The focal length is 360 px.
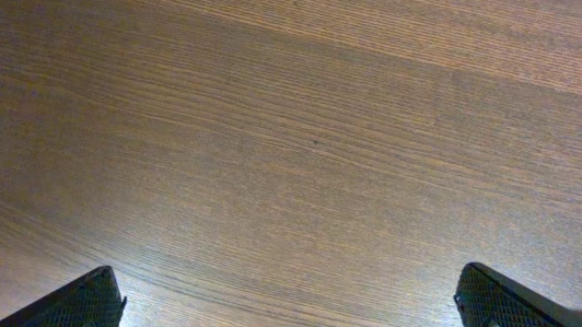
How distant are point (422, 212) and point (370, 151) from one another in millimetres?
73

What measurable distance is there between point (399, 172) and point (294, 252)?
122 millimetres

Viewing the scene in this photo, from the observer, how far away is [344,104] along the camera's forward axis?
323 millimetres

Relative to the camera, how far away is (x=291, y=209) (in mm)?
335

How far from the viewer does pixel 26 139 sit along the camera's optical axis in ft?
1.19

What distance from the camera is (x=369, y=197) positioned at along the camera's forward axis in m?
0.33

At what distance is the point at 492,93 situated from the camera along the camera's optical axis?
0.31 meters

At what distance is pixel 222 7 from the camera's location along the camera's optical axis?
331 millimetres

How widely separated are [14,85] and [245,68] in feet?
0.80

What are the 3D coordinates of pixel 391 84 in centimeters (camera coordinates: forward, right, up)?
(31.7, 9.0, 7.1)

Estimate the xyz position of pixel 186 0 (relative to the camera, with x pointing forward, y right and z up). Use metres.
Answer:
(0.335, -0.099, 0.155)

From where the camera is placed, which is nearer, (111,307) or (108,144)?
(111,307)

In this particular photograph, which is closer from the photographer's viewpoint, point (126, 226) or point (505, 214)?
point (505, 214)

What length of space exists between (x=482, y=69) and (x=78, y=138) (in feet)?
1.28

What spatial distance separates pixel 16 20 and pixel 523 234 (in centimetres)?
52.9

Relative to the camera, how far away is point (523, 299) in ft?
0.23

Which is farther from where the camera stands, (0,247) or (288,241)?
(0,247)

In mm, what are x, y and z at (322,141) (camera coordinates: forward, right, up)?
(328, 29, 20)

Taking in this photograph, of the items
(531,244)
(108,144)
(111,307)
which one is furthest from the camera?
(108,144)

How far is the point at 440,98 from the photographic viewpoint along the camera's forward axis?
1.028ft

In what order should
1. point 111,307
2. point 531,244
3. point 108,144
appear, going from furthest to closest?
point 108,144 > point 531,244 > point 111,307

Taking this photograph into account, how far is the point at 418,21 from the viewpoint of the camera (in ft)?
1.02

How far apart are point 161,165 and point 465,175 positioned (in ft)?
0.93
